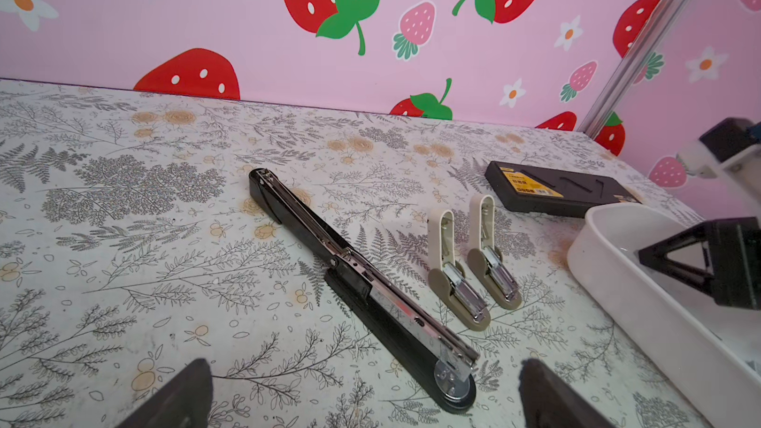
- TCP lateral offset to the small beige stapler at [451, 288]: 8.3cm to the right
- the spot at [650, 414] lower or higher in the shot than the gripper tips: lower
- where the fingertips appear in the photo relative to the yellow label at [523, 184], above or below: below
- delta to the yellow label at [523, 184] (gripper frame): 23.4cm to the right, 10.7cm down, 35.6cm forward
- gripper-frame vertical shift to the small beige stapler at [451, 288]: 12.2cm down
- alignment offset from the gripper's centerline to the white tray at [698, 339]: 28.6cm to the right, 13.6cm down
